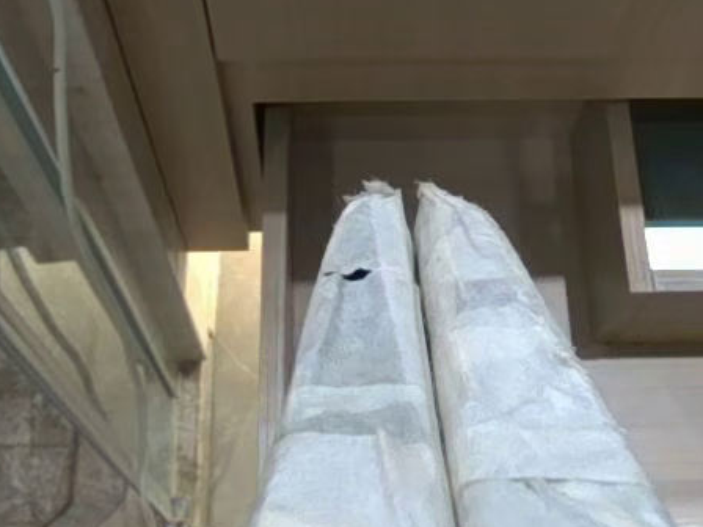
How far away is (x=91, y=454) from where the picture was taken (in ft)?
3.374

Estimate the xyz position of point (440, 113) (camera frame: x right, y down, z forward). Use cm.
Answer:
(7.7, -13.1, 90.6)

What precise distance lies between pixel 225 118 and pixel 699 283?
36.0 centimetres

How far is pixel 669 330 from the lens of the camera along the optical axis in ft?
2.641

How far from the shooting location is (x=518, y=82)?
2.332ft

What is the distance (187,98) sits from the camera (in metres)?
0.702

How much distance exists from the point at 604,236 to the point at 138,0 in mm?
405

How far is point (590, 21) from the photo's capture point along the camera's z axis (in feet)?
2.095

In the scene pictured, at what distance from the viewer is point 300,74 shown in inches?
27.40

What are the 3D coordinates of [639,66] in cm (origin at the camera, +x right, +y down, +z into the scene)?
(19.2, -13.0, 68.6)

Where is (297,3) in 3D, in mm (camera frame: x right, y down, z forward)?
(-34, -155, 612)

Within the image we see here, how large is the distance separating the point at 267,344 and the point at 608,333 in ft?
0.925

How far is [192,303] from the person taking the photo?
945 millimetres

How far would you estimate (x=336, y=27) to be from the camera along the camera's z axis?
636 mm

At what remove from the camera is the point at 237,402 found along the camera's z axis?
104.5 cm

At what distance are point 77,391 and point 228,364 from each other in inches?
18.37
